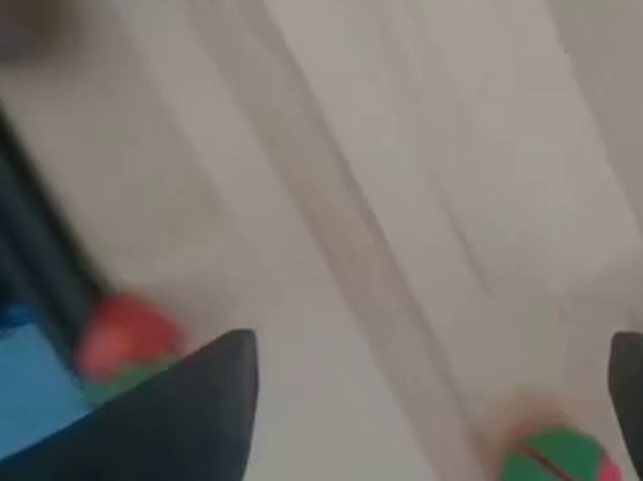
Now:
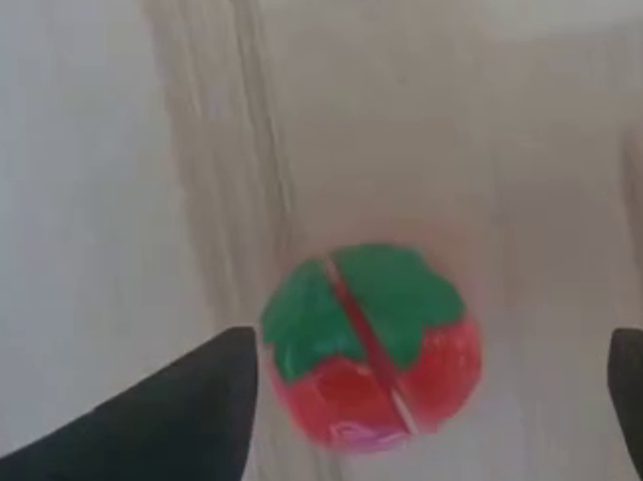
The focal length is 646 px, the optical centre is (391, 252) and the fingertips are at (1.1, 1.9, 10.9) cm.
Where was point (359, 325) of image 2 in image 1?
[566, 480]
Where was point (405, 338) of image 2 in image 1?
[591, 478]
